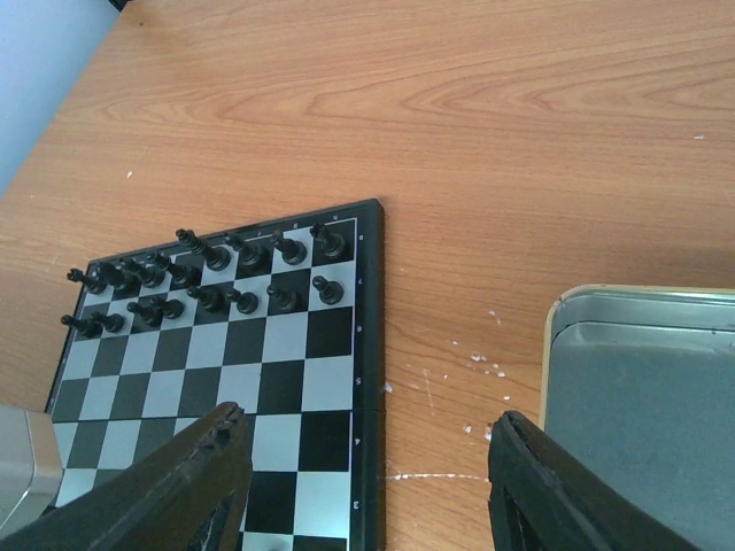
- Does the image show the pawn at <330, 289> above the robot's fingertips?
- Yes.
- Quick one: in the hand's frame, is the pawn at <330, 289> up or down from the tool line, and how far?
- Go 68 millimetres down.
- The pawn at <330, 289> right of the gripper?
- No
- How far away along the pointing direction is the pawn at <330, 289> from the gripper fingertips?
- Still 177 millimetres.
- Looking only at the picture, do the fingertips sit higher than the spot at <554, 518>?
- Yes.
